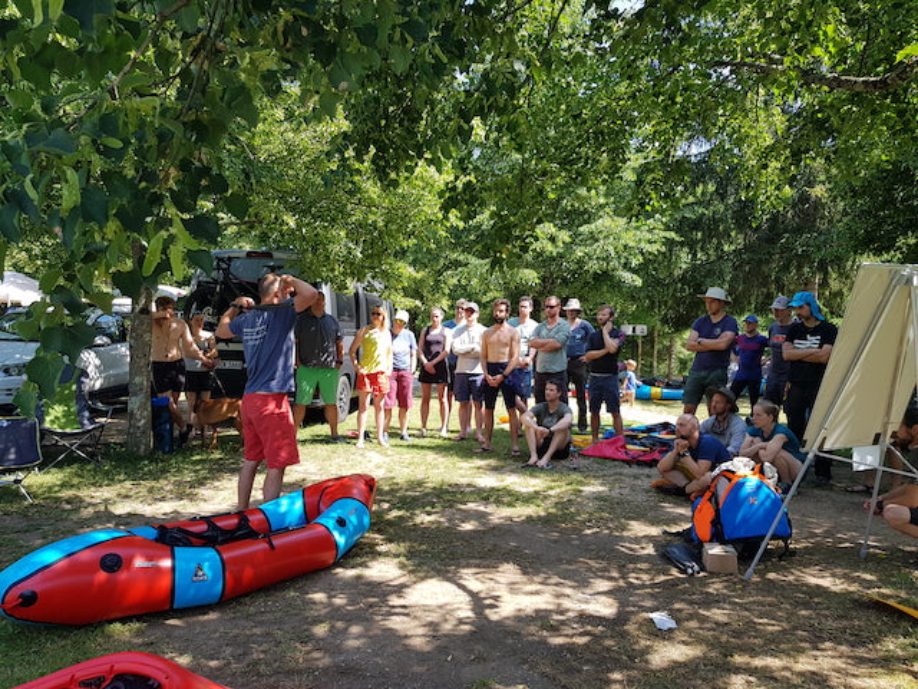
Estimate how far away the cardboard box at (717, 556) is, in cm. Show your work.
Edges: (701, 558), (737, 558)
Actual size ≈ 24.2 cm
Apparent size = 737 - 701 = 36 px
Focal length ≈ 670 px
Depth = focal length × actual size / apparent size = 670 × 24.2 / 36 = 450.4 cm
